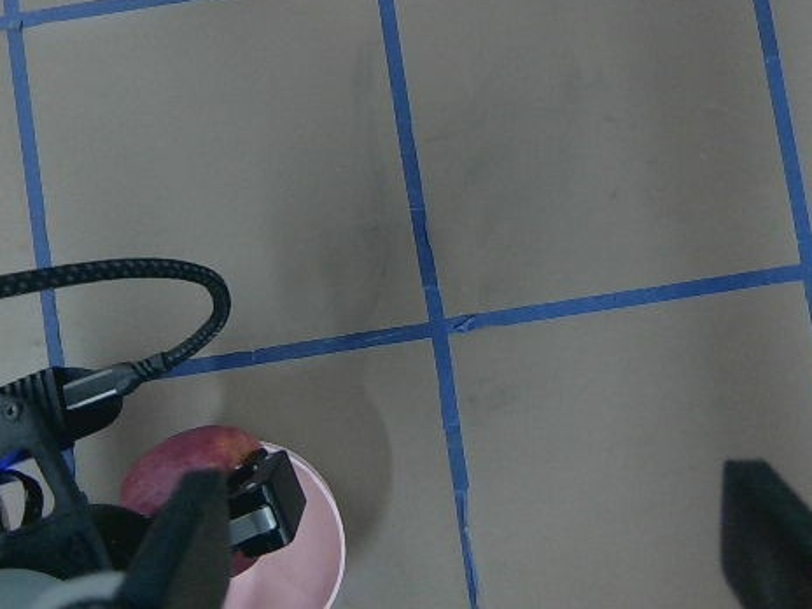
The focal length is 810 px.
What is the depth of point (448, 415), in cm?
51.3
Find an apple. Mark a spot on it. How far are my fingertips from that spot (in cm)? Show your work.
Where the fingertips would meet: pixel (470, 484), depth ≈ 16.0 cm
Apple: pixel (209, 447), depth ≈ 39.0 cm
Ahead = object depth − fingertip depth = 39.0 − 16.0 = 23.0 cm
Right of the fingertips ≈ -10.8 cm
Down from the fingertips ≈ 6.5 cm
Distance = √(ahead² + right² + down²) = √(23.0² + (-10.8)² + 6.5²) = 26.2 cm
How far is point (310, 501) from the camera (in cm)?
48.5
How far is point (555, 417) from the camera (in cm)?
51.1
